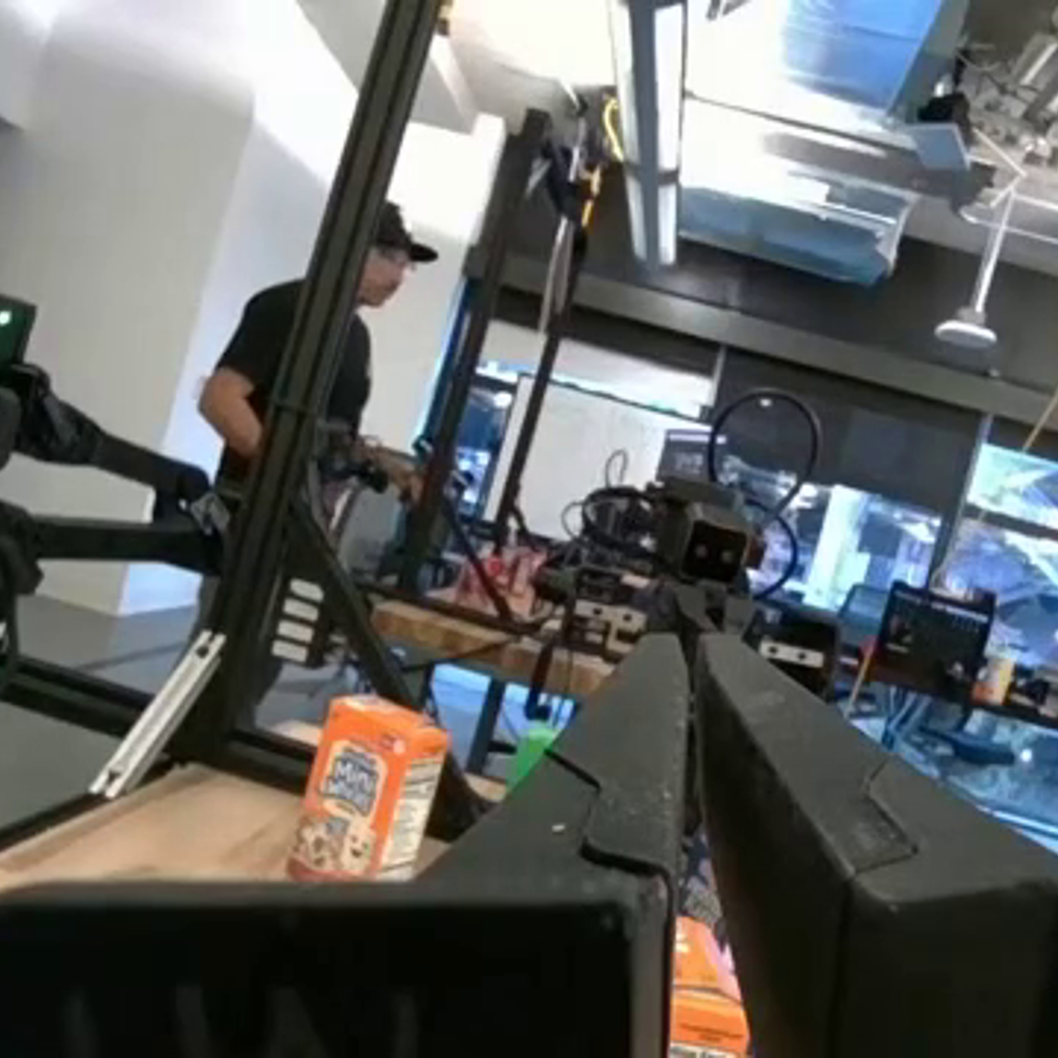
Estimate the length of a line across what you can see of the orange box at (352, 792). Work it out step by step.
True span ≈ 8.3 cm
Edges: (308, 780), (427, 814)
Span in the image = √((427 - 308)² + (814 - 780)²) = 124 px
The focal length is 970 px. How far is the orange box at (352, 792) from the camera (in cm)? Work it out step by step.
Depth = focal length · true span / span in the image = 970 · 8.3 / 124 = 64.9 cm
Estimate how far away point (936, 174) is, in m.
3.885
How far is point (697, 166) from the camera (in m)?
4.382
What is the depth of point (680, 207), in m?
4.687
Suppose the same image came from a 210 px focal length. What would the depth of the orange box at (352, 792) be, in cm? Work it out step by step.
Depth = focal length · true span / span in the image = 210 · 8.3 / 124 = 14.1 cm
